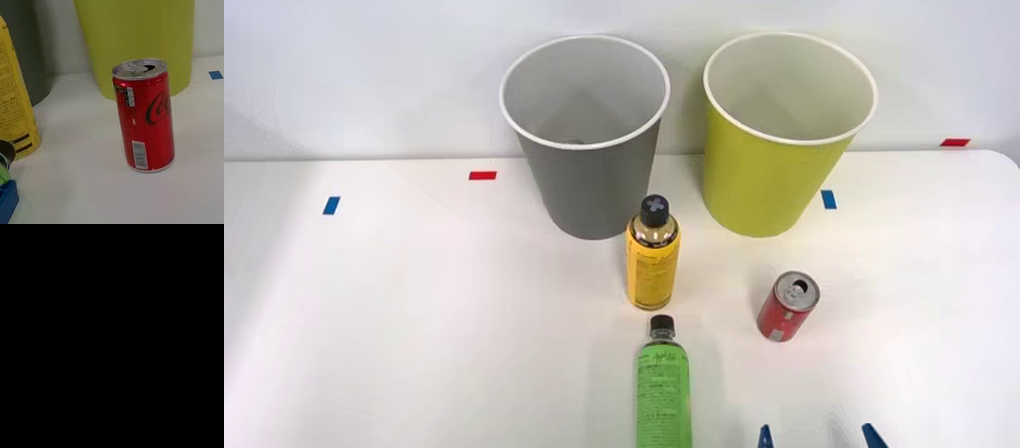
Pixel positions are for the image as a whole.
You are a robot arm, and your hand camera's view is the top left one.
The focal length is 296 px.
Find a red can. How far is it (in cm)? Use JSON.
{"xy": [144, 114], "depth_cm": 26.3}
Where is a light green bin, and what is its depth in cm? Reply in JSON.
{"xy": [135, 2], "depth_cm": 37.2}
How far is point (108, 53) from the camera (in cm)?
42.2
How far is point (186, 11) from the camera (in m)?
0.409
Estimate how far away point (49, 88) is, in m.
0.552
